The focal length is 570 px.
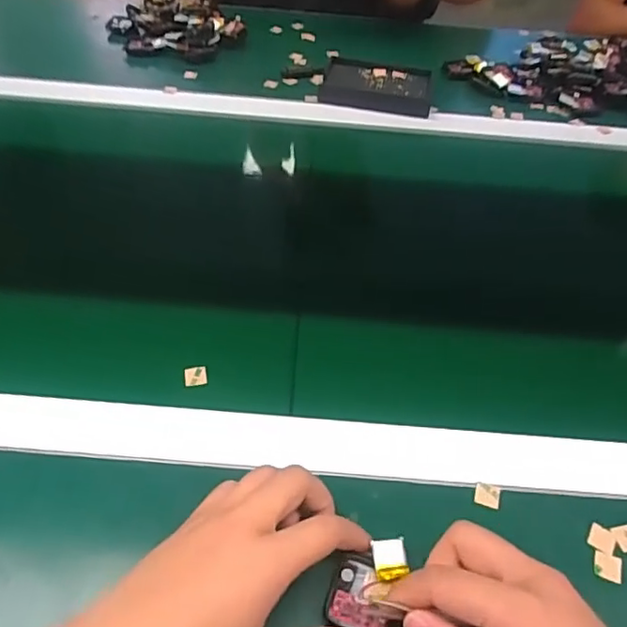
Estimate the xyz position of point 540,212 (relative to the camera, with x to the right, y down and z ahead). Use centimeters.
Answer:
(49.7, -22.1, 125.2)

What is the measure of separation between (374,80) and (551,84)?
0.24 meters

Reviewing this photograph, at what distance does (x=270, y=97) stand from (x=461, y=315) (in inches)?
28.54

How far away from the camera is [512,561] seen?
10.76 inches

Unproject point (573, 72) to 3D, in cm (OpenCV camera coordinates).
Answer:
(34.8, -32.3, 76.5)

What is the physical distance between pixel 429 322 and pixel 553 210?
1.188 feet

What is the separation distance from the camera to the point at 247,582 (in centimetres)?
27.8

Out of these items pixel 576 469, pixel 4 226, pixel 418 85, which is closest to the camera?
pixel 576 469

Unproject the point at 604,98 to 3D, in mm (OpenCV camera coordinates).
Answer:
(380, -281, 744)

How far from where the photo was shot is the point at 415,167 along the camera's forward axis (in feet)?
4.25

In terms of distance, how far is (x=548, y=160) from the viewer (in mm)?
1226

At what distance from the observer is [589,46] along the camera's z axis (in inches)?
33.07

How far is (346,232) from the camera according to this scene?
117.2 cm

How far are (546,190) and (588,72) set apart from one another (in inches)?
19.46

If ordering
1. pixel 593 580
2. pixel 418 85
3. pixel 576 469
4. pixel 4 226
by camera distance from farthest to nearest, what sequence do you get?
pixel 4 226 > pixel 418 85 > pixel 576 469 > pixel 593 580

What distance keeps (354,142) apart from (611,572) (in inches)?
43.96

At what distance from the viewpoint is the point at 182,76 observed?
73.9 cm

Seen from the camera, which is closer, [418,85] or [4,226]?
[418,85]

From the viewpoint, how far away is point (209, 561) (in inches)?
11.07

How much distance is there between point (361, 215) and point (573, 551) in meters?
0.89

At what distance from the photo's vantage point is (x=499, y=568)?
276 mm

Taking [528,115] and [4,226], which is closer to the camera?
[528,115]

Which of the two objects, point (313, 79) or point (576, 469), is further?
point (313, 79)
